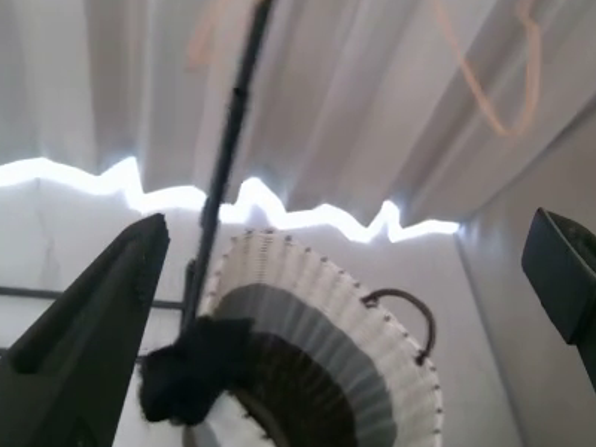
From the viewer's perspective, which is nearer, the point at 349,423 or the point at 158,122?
the point at 349,423

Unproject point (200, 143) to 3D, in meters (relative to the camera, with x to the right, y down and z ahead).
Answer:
(-0.248, -0.205, 1.249)

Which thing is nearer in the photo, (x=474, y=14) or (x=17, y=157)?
(x=474, y=14)

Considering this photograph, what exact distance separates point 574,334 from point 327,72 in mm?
1010

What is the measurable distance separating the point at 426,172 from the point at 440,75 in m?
0.346

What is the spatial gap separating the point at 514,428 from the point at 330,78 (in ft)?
3.388

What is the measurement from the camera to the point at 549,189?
131.7 centimetres

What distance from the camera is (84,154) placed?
1.256m

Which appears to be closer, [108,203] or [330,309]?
[330,309]

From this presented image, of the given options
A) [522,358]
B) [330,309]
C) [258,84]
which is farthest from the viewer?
[522,358]

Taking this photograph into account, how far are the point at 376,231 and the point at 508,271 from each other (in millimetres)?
409

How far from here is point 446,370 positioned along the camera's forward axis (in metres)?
1.305

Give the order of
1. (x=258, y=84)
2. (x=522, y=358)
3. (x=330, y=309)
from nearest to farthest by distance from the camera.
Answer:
(x=330, y=309)
(x=258, y=84)
(x=522, y=358)

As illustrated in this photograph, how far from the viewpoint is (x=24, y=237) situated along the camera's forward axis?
1.174 meters

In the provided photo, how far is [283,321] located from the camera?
101.4 centimetres

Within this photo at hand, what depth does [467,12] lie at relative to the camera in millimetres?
993

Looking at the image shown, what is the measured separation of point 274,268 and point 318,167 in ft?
1.587

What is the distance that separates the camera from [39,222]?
1205 mm

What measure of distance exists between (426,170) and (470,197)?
8.23 inches

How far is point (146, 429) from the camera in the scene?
1007mm

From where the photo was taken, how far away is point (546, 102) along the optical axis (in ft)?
3.981

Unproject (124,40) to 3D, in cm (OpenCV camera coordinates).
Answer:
(-37.5, -39.6, 105.7)

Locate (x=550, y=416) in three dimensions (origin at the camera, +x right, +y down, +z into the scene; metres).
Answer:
(0.639, 0.487, 1.175)
